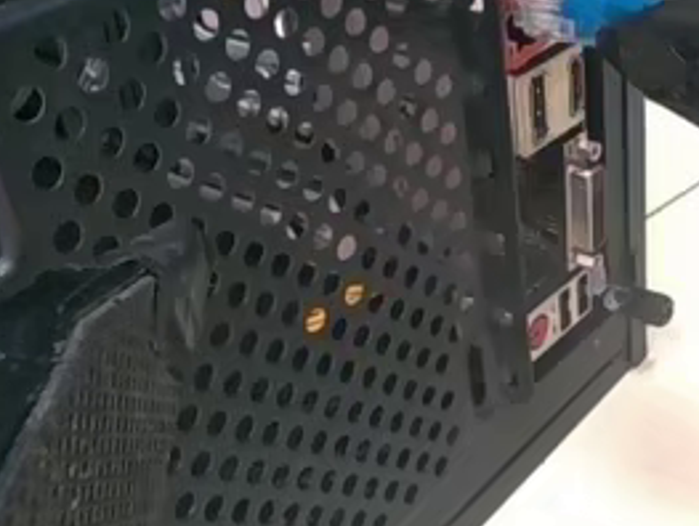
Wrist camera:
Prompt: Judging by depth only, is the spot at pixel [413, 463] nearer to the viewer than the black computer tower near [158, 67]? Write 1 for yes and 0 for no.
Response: 0

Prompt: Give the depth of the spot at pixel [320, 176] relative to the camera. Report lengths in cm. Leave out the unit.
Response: 19.3

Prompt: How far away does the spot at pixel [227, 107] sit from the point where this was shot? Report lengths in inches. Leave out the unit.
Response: 6.8

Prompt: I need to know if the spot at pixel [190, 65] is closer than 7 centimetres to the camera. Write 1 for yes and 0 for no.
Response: 0

